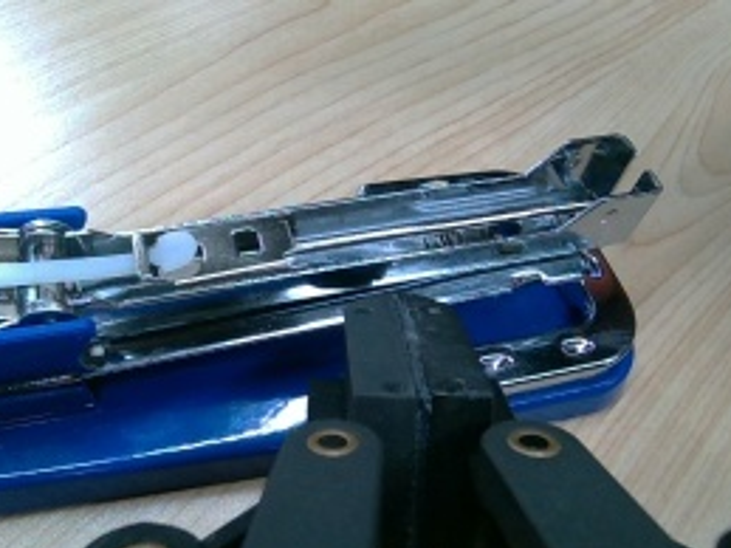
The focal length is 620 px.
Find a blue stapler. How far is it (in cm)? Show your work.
Position in the image: (114, 354)
Opposite edges: (188, 225), (217, 477)
Span in the image = sqrt((217 - 188)**2 + (477 - 225)**2) = 254 px
True span ~ 4.3 cm
Distance = focal length * true span / span in the image = 620 * 4.3 / 254 = 10.5 cm
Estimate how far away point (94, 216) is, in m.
0.142
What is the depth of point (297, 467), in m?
0.065
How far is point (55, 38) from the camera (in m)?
0.180
